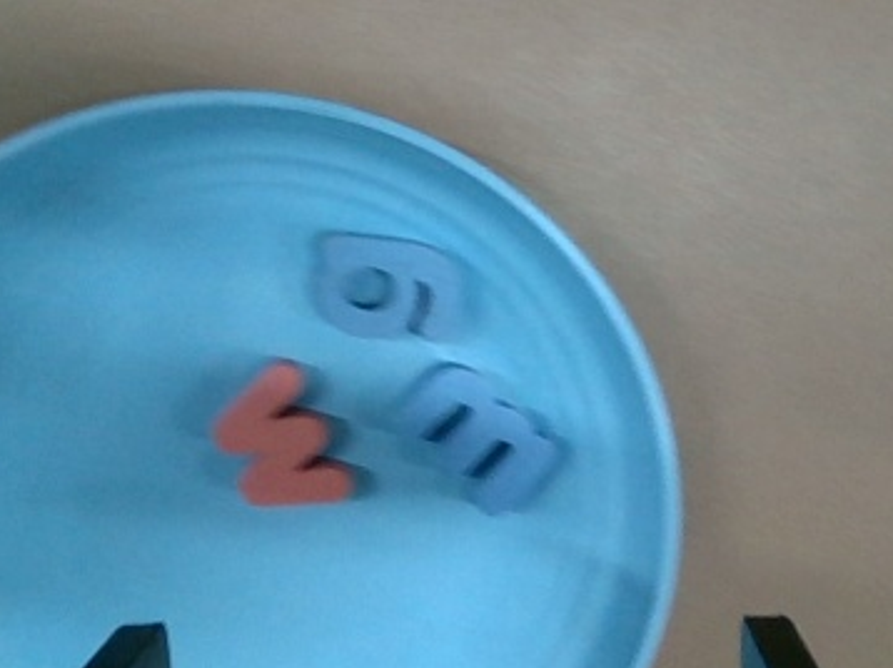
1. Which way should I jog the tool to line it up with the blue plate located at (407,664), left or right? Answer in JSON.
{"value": "left"}
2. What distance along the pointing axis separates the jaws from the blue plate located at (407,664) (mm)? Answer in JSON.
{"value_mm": 74}
